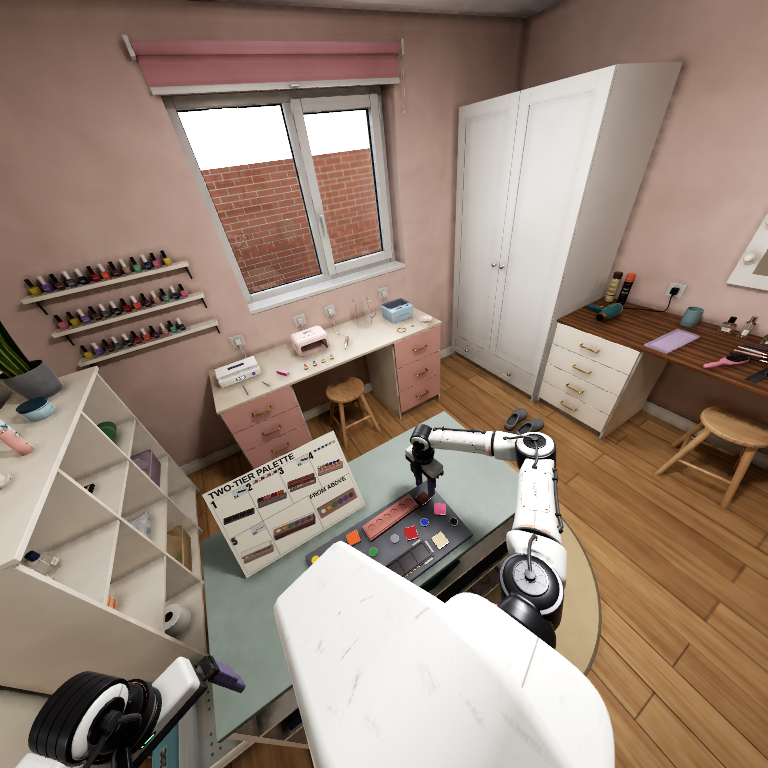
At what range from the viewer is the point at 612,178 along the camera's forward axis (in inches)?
64.95

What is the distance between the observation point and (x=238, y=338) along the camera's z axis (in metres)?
2.019

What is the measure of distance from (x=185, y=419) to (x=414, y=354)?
172.1 cm

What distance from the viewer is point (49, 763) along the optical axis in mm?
289

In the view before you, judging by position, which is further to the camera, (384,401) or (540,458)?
(384,401)

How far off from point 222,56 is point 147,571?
2.408 m

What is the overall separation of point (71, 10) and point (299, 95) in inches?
36.92

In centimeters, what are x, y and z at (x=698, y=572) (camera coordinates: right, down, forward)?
(155.8, 93.4, 146.5)

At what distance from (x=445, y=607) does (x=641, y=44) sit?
2786mm

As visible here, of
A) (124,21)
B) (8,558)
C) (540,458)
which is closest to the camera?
(540,458)

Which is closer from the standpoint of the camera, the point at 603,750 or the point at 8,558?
the point at 603,750

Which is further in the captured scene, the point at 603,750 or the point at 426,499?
the point at 426,499

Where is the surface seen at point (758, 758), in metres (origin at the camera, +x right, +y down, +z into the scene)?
(1.307, 1.307, 1.032)

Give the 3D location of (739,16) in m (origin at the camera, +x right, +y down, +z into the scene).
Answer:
(1.591, -1.645, 1.323)

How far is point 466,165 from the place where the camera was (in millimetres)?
2145

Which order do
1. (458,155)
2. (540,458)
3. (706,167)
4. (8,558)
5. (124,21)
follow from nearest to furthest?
(540,458), (8,558), (124,21), (706,167), (458,155)

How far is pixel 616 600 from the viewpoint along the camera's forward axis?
55.74 inches

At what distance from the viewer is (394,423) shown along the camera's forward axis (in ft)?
8.236

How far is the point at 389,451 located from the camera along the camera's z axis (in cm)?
124.4

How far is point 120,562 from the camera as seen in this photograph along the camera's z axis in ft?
4.281

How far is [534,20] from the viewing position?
1.951 meters

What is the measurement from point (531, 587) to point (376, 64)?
2.469 m

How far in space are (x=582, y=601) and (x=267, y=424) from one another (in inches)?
75.37
